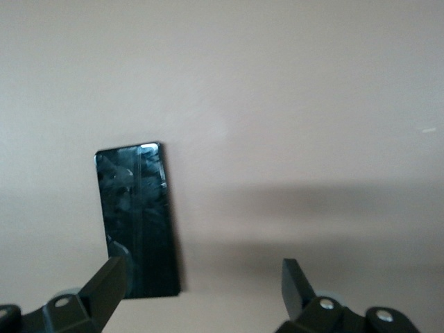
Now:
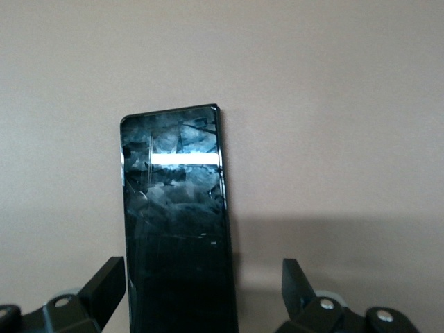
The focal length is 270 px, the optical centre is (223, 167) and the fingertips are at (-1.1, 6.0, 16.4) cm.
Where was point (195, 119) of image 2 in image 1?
[145, 152]
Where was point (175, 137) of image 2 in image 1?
[132, 164]
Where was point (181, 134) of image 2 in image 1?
[136, 163]
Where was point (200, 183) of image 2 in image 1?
[150, 195]
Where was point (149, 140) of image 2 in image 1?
[115, 168]
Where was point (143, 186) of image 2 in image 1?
[114, 198]
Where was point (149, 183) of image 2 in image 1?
[117, 196]
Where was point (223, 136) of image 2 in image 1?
[165, 160]
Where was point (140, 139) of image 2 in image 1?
[109, 167]
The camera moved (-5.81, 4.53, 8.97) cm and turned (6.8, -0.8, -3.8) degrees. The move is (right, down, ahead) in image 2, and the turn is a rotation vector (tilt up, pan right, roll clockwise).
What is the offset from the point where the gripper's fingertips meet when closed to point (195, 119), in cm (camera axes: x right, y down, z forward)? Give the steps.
In image 1: (145, 152)
Lens distortion: small
With the camera's turn undone = (145, 152) rotated by (-6.8, 0.8, 3.8) degrees = (149, 179)
Parallax in y = 179 − 119 = 60 px
Pixels from centre = 179 − 167 = 12 px
Depth = (focal length × move down − pixels from centre × move ahead) ÷ parallax = (270 × 4.53 − 12 × 8.97) ÷ 60 = (1223.1 − 107.64) ÷ 60 = 1115.46 ÷ 60 = 18.6 cm
Right of the camera = (x − centre x) × depth ÷ focal length = (195 − 223) × 18.6 ÷ 270 = -1.9 cm
Down from the camera = (y − centre y) × depth ÷ focal length = (119 − 167) × 18.6 ÷ 270 = -3.3 cm
From the fingertips = (right, down, depth) − fingertips = (-1.9, -3.3, 18.6) − (-1.1, 6.0, 16.4) = (-0.8, -9.3, 2.2) cm
Would the fingertips close on that exact spot? no
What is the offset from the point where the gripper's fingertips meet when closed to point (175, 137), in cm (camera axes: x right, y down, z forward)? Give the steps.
In image 1: (132, 164)
Lens distortion: small
With the camera's turn undone = (132, 164) rotated by (-6.8, 0.8, 3.8) degrees = (135, 190)
Parallax in y = 190 − 137 = 53 px
Pixels from centre = 190 − 167 = 23 px
Depth = (focal length × move down − pixels from centre × move ahead) ÷ parallax = (270 × 4.53 − 23 × 8.97) ÷ 53 = (1223.1 − 206.31) ÷ 53 = 1016.79 ÷ 53 = 19.2 cm
Right of the camera = (x − centre x) × depth ÷ focal length = (175 − 223) × 19.2 ÷ 270 = -3.4 cm
Down from the camera = (y − centre y) × depth ÷ focal length = (137 − 167) × 19.2 ÷ 270 = -2.1 cm
From the fingertips = (right, down, depth) − fingertips = (-3.4, -2.1, 19.2) − (-1.1, 6.0, 16.4) = (-2.3, -8.1, 2.8) cm
Would the fingertips close on that exact spot? no
